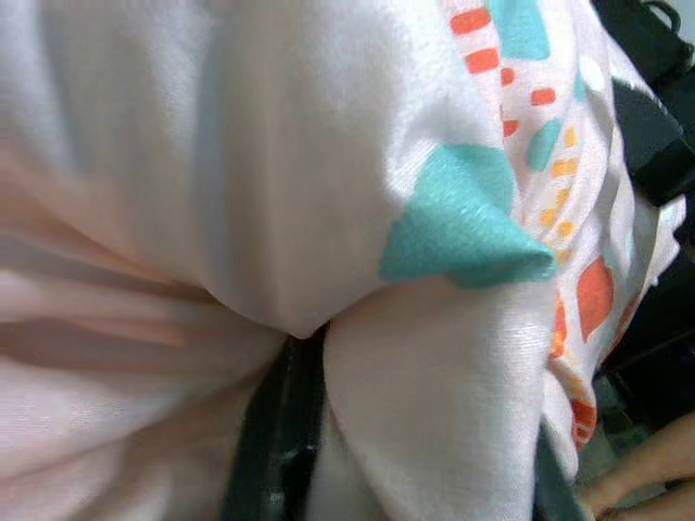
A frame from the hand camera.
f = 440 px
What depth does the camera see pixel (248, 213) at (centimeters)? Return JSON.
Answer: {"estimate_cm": 6.3}
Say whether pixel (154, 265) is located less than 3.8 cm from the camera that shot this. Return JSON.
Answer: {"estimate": false}
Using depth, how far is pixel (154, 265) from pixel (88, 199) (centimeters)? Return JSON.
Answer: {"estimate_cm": 1.5}
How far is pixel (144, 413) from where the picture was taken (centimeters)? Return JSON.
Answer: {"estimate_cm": 7.8}
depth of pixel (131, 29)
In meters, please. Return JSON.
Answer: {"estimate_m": 0.053}
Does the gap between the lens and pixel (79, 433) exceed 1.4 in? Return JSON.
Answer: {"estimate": true}
